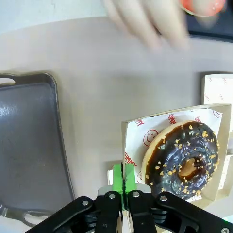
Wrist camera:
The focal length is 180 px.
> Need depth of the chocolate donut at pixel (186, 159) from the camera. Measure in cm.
16 cm
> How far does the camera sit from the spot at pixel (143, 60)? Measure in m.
0.34 m
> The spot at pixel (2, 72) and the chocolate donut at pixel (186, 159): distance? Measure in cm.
39 cm
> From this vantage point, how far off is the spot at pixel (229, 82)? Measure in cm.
35 cm
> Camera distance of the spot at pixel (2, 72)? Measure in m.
0.33 m
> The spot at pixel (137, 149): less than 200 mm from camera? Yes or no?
Yes
